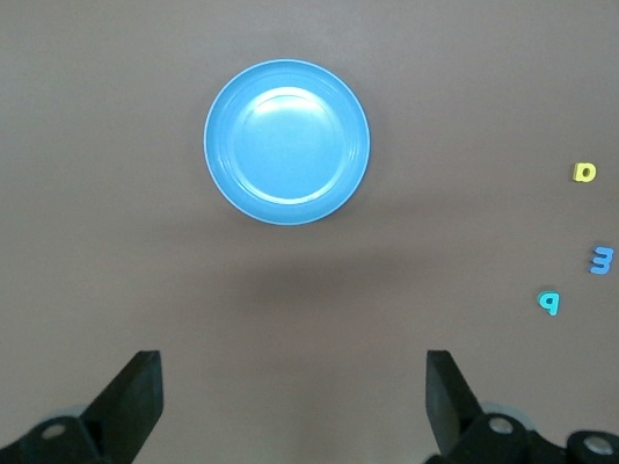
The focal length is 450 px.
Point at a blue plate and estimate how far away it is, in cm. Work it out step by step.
Position in the image: (288, 128)
Edge pixels: (204, 142), (369, 142)
Span in the image = 369 - 204 = 165 px
Real span ~ 19.7 cm
Distance from the camera = focal length * real span / span in the image = 450 * 19.7 / 165 = 53.7 cm
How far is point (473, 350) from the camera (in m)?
0.612
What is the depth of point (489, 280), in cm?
59.6
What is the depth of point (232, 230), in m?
0.576
